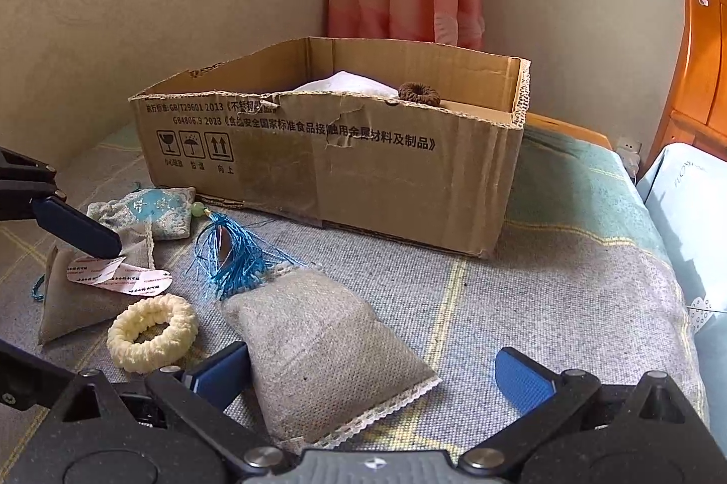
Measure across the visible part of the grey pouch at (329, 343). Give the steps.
Physical size ≈ 5.4 cm
Edges: (254, 387), (376, 317)
Size in pixels = √((376 - 254)² + (387 - 317)²) = 141 px
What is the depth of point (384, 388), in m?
0.13
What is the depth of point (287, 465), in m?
0.05
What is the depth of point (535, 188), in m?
0.26
